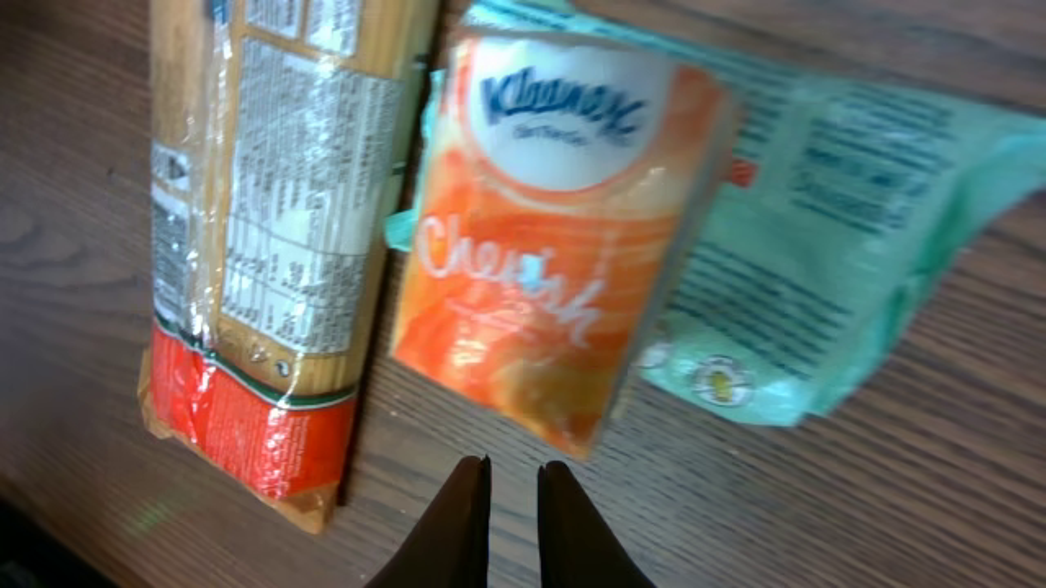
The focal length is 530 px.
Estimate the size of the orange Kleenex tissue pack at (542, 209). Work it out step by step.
Physical size ≈ 7.2 cm
Opposite edges: (458, 391), (619, 45)
Size in pixels = sqrt((619 - 458)^2 + (391 - 45)^2) = 382 px
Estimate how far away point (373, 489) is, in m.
0.202
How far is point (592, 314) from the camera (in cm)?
9.6
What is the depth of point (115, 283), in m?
0.229
